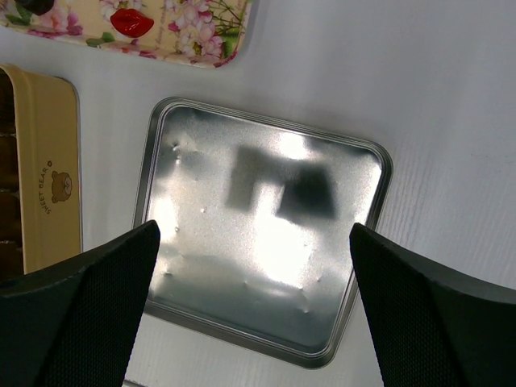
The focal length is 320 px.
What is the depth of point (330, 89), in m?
0.227
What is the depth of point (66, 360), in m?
0.079
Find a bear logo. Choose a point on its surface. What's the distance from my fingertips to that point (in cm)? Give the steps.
Where the fingertips would meet: at (253, 231), depth ≈ 14.9 cm
Bear logo: at (61, 181), depth ≈ 25.6 cm
Ahead = object depth - fingertip depth = 25.6 - 14.9 = 10.7 cm
Right of the fingertips ≈ -15.9 cm
Down from the fingertips ≈ -2.7 cm
Distance = √(ahead² + right² + down²) = √(10.7² + (-15.9)² + (-2.7)²) = 19.4 cm
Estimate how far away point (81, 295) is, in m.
0.086
